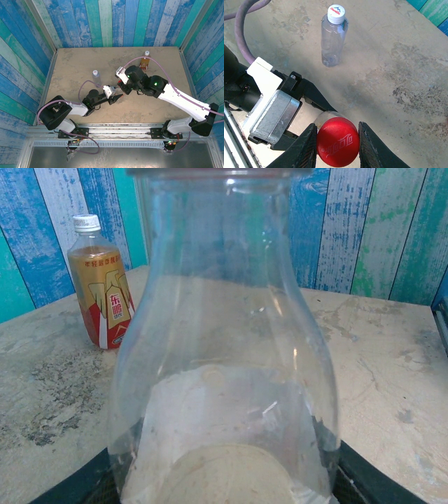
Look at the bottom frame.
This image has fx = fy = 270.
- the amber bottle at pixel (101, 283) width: 7 centimetres
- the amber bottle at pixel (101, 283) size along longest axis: 18 centimetres
